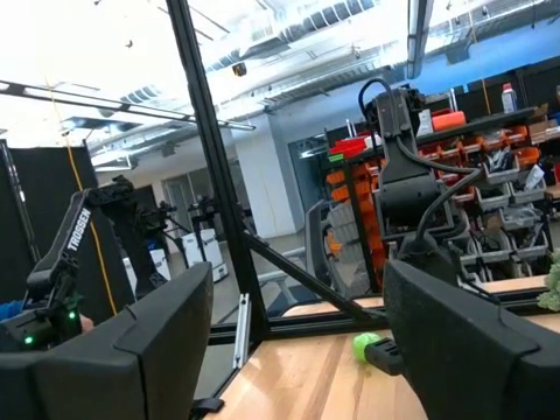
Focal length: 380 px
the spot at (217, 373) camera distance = 0.68 m
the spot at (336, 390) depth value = 0.54 m
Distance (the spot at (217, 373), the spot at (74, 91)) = 4.08 m
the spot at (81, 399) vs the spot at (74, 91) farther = The spot at (74, 91)
